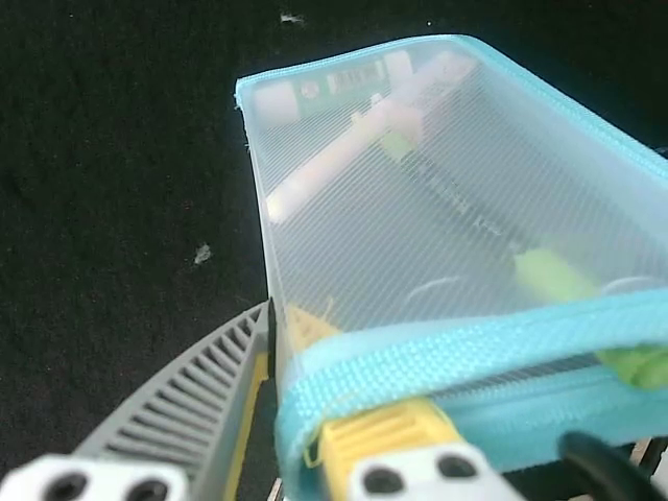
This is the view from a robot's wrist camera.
What's the depth of the white stick seen at (334, 172) in this frame?
=> About 21.4 cm.
Looking at this photo, what's the depth of the spot at pixel (421, 471)?
=> About 7.2 cm.
Quick one: depth of the pouch seen at (418, 199)?
=> About 19.6 cm.
What is the Euclidean distance between the pouch seen at (418, 199) and the white stick seen at (334, 172)?
=> About 4.1 cm.
which is deeper the spot at pixel (146, 451) or the spot at pixel (84, 396)
=> The spot at pixel (84, 396).
